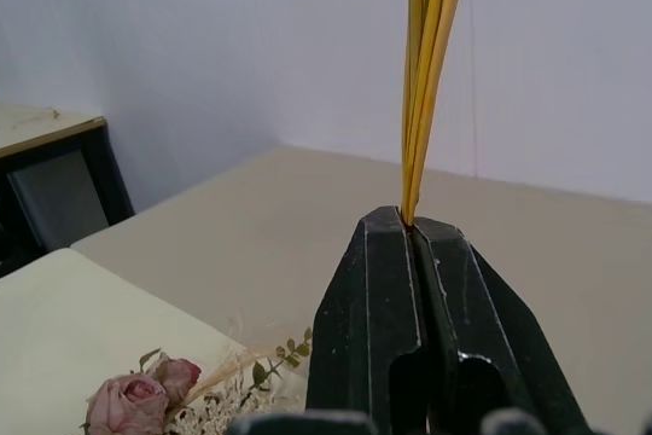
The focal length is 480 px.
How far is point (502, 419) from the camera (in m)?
0.051
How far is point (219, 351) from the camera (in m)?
0.421
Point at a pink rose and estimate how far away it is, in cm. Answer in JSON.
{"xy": [124, 416], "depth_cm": 25.9}
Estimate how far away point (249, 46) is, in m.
0.830
